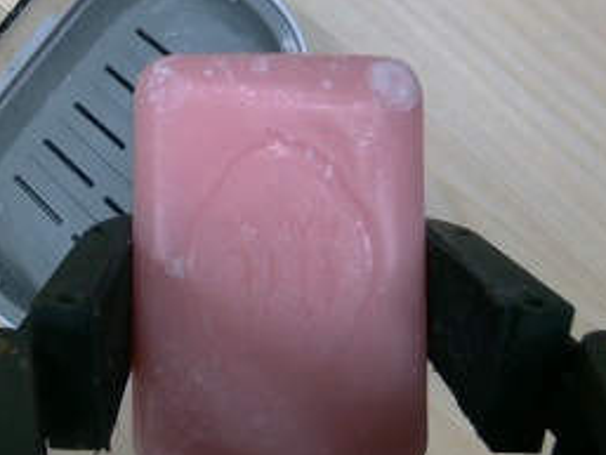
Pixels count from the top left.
**Question:** How far back from the lens is pixel 234,227?
**Answer:** 8.3 cm

**Question:** Say the depth of pixel 130,277.
**Answer:** 8.4 cm

**Question:** Guess how far the grey slotted dish located at 24,161 is from the lens. Answer "None" if you can't see it.
**Answer:** 16.4 cm

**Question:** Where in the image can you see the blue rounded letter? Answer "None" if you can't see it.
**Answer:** None

**Question:** Depth to the pink soap bar located at 279,267, please. Answer "None" if you can't see it.
**Answer:** 8.4 cm

